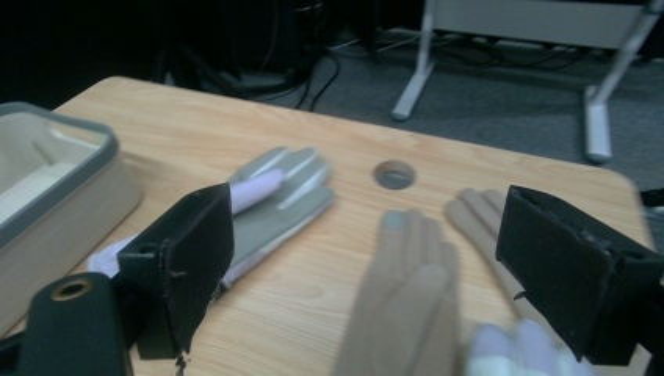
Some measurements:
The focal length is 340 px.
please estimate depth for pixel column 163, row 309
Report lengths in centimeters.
6.3 centimeters
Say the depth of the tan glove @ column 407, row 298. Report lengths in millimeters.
275 millimeters
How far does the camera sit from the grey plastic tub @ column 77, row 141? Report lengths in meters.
0.374 meters
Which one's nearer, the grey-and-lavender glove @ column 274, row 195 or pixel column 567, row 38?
The grey-and-lavender glove @ column 274, row 195
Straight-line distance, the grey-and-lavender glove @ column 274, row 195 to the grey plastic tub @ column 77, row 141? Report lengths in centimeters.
23.0 centimeters
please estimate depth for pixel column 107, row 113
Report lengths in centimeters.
52.3 centimeters
